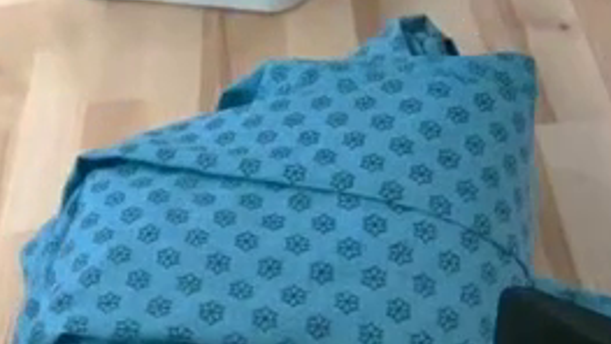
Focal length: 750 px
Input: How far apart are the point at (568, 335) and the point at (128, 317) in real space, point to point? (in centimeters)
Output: 20.4 centimeters
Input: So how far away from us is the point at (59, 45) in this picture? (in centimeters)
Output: 50.2 centimeters
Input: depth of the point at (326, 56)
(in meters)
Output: 0.479 meters
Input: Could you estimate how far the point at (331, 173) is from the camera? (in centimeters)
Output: 31.0 centimeters
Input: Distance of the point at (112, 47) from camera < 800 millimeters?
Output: yes
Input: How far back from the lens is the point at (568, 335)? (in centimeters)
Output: 9.7 centimeters
